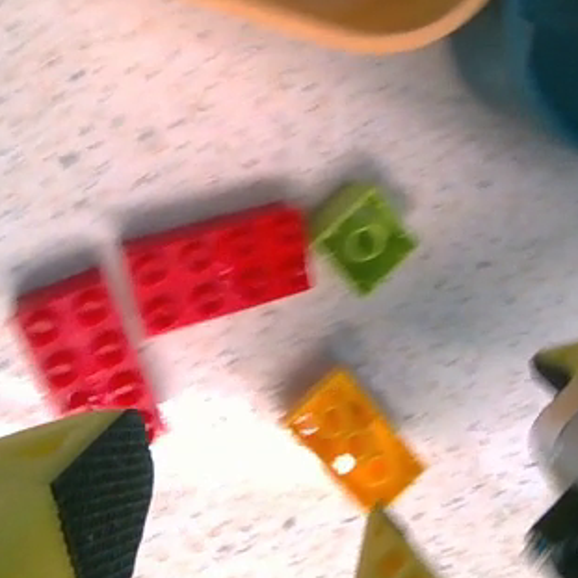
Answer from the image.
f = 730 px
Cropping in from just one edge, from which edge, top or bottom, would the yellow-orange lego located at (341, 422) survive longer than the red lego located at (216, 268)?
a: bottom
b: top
b
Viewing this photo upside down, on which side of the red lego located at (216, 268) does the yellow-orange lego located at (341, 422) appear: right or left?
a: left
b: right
a
